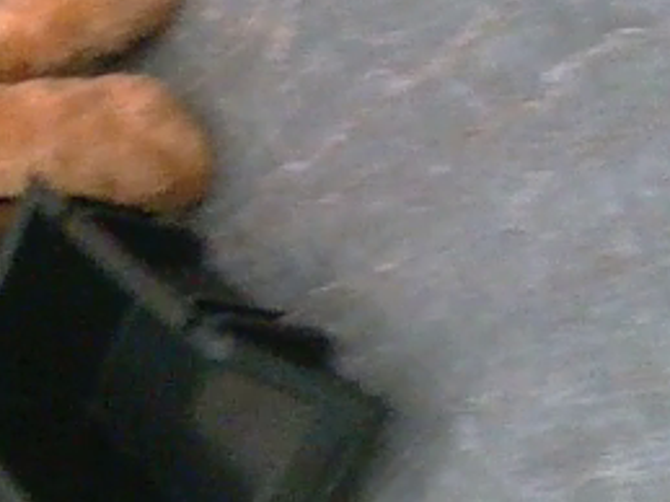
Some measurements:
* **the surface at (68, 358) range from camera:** 47.6 cm
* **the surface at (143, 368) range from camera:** 47.8 cm
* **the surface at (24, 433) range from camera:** 44.8 cm
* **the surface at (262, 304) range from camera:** 44.2 cm
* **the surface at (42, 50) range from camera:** 48.1 cm
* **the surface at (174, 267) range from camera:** 44.1 cm
